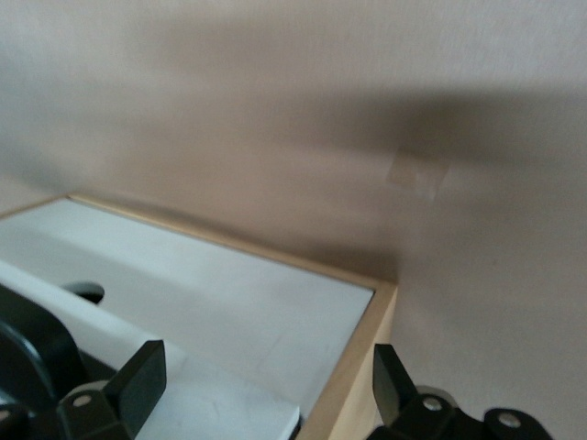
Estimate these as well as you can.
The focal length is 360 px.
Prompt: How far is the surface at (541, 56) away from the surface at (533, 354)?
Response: About 16 cm apart.

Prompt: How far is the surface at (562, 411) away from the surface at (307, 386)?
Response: About 16 cm apart.

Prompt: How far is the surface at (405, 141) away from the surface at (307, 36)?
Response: About 8 cm apart.

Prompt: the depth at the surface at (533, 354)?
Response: The depth is 20 cm.

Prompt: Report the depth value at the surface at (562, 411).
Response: About 21 cm from the camera.

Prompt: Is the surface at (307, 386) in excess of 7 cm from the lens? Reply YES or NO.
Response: YES

